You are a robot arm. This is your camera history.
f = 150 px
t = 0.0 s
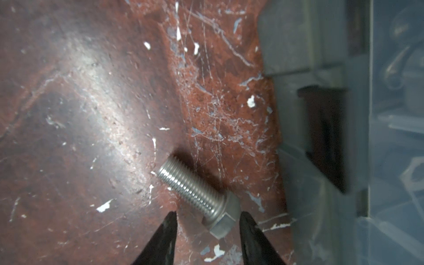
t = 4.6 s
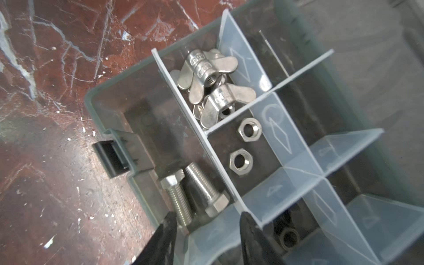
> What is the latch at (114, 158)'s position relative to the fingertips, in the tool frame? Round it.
You'd move 0.07 m left, 0.02 m up and 0.03 m forward.
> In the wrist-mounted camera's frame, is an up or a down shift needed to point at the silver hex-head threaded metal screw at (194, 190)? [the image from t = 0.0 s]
Should be up.
